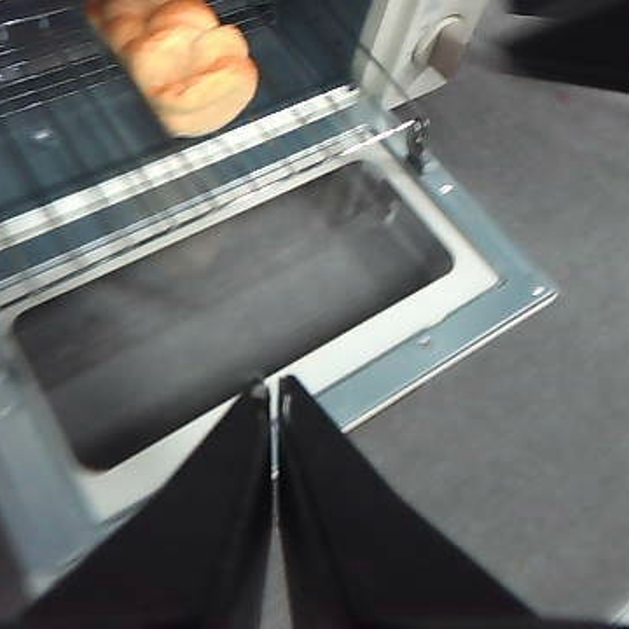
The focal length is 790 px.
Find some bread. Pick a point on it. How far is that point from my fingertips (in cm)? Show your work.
Where the fingertips would meet: pixel (281, 401), depth ≈ 12.3 cm
Bread: pixel (172, 51), depth ≈ 38.1 cm
Ahead = object depth − fingertip depth = 38.1 − 12.3 = 25.8 cm
Right of the fingertips ≈ -5.1 cm
Down from the fingertips ≈ -10.6 cm
Straight-line distance = √(ahead² + right² + down²) = √(25.8² + (-5.1)² + (-10.6)²) = 28.4 cm
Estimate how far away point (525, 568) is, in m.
0.382
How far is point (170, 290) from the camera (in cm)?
43.8
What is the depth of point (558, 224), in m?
0.514
